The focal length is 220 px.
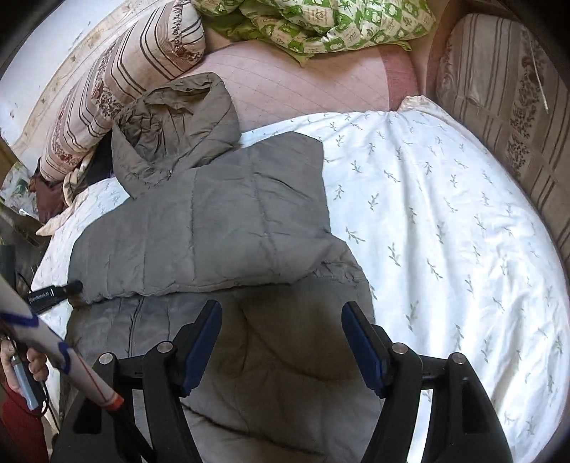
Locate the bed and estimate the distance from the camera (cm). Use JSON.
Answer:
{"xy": [445, 213], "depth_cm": 21.1}

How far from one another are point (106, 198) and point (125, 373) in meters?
0.63

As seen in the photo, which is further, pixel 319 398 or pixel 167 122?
pixel 167 122

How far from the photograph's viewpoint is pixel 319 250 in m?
0.19

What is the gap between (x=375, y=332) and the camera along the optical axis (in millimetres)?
83

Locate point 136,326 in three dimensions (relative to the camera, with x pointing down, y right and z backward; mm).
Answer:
(98, -175, -210)

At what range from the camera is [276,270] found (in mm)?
186

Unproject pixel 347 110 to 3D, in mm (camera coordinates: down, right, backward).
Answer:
(-290, 142, -392)

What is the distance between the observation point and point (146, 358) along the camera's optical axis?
62 millimetres

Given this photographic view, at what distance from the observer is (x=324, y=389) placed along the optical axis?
0.14m

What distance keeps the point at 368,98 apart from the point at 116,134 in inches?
21.17

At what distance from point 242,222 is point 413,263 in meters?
0.17

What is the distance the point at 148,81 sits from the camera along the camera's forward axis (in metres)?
0.33

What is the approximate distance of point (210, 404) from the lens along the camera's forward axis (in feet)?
0.48

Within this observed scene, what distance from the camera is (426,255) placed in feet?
0.63

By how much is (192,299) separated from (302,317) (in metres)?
0.12

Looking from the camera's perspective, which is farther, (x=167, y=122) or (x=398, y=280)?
(x=167, y=122)

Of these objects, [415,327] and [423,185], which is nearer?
[415,327]
